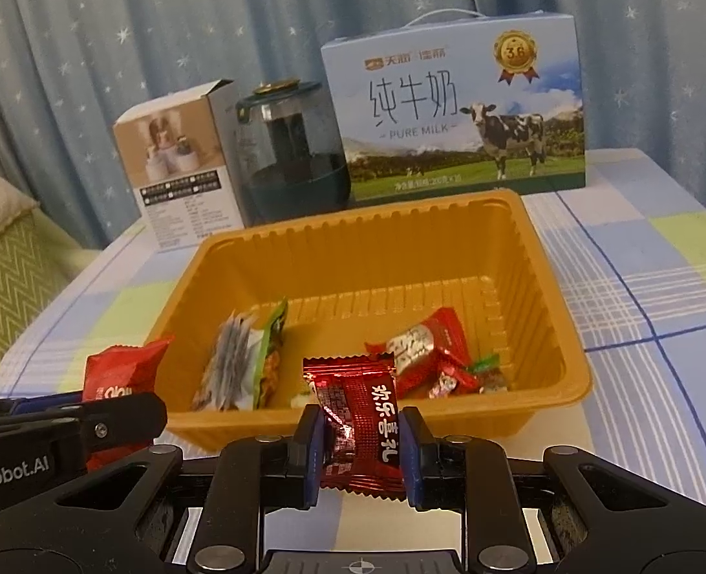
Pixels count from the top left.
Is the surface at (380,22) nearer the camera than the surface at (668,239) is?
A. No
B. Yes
A
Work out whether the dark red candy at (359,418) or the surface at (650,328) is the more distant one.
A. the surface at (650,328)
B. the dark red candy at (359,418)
A
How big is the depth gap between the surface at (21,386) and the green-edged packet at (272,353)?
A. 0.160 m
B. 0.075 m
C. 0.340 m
B
